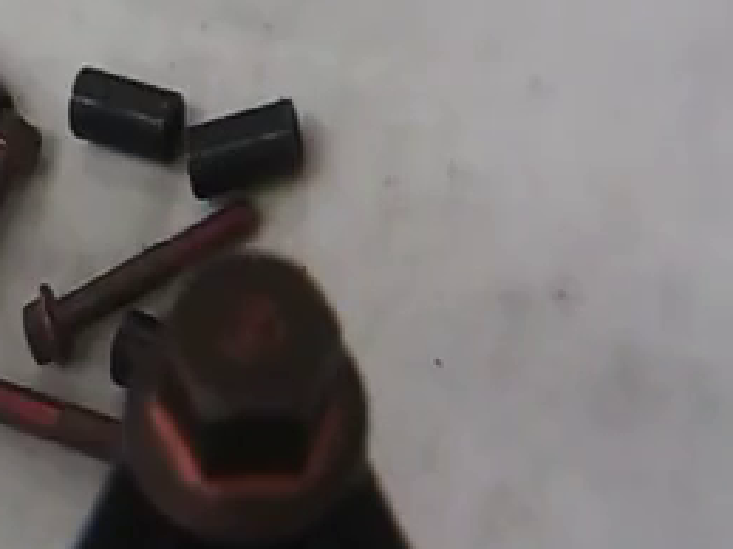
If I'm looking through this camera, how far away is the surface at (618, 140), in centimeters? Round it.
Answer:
39 cm.
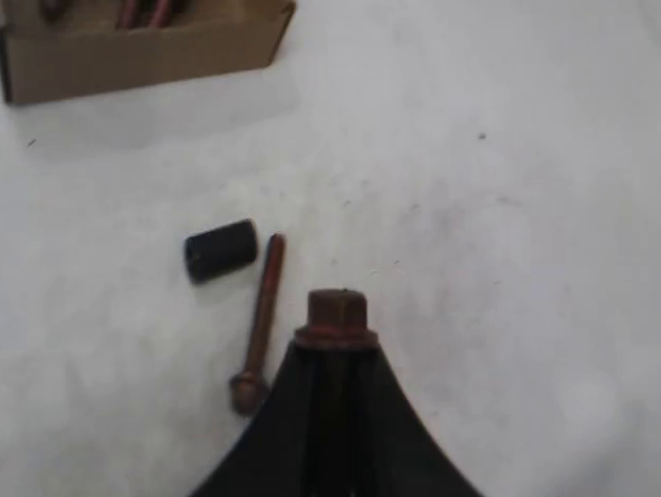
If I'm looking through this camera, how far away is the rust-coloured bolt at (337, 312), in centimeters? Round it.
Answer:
11 cm.
